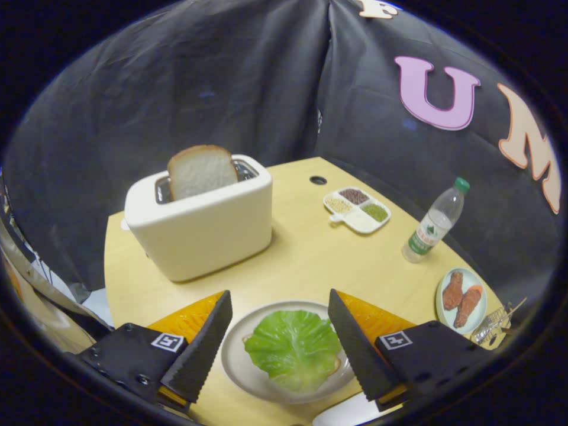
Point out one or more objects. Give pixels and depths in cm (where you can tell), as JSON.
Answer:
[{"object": "white toaster", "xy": [201, 228], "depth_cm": 23.9}, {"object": "round plate", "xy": [238, 370]}, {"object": "small divided dish", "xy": [357, 209], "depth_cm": 46.8}, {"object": "small pale plate", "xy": [461, 301]}, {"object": "clear water bottle", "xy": [433, 221]}, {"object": "yellow table", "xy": [310, 260], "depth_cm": 36.0}]

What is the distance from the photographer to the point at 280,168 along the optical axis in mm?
657

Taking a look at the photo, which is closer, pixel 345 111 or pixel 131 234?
pixel 131 234

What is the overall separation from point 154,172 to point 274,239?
1.945ft

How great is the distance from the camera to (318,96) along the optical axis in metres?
0.663

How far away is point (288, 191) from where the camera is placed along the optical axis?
541mm

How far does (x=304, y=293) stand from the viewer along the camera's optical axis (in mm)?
304

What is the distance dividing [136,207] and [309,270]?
1.006ft

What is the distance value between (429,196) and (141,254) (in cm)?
81.7

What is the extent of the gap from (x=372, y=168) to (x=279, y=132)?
0.406 m

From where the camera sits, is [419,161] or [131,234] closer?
[131,234]

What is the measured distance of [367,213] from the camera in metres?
0.461

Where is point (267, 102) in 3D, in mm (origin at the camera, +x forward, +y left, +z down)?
(646, 64, -503)

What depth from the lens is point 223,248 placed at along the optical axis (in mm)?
290

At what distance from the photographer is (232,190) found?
244mm

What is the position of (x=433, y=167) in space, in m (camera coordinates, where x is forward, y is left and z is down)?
(0.450, -0.457, -0.168)

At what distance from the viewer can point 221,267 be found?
1.046 feet

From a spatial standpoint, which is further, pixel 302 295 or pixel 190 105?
pixel 190 105
